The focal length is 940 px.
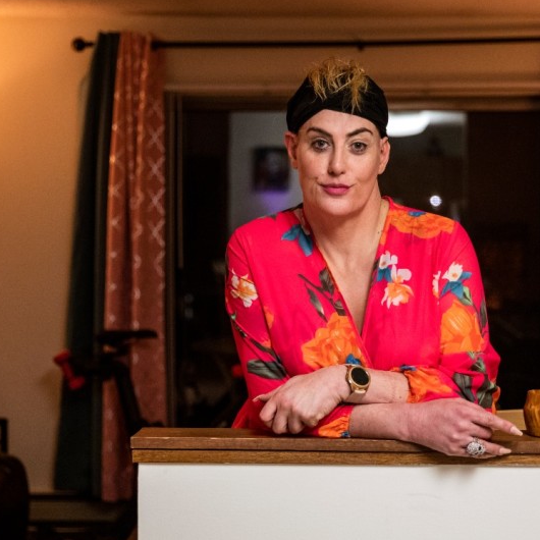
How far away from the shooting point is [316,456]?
46.8 inches

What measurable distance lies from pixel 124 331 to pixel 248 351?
2.89 m

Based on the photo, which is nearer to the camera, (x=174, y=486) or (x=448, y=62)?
(x=174, y=486)

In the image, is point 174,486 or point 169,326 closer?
point 174,486

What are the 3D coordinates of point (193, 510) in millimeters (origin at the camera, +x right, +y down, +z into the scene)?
(-98, 307, 1196)

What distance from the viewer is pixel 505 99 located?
194 inches

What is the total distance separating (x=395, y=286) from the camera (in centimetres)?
149

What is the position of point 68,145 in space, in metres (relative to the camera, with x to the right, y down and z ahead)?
(-1.04, -0.64, 4.86)

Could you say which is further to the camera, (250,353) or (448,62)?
(448,62)

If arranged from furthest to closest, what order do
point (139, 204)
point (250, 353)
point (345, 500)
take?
point (139, 204) > point (250, 353) > point (345, 500)

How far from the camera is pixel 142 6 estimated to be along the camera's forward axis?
4.67 metres

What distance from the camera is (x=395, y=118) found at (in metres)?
4.93

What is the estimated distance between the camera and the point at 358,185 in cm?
147

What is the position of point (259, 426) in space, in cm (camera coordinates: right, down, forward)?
(-2, 24, 144)

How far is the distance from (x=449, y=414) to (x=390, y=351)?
0.28m

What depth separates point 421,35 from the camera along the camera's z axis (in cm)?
480

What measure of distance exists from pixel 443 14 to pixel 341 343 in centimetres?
368

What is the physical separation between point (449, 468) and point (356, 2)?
12.1 ft

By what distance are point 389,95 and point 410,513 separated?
12.7 ft

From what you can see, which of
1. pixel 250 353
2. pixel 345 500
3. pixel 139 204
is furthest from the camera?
pixel 139 204

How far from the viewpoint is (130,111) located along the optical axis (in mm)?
4633

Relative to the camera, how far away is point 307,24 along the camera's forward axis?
4836 mm

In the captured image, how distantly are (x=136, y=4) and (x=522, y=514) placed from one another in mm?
3939
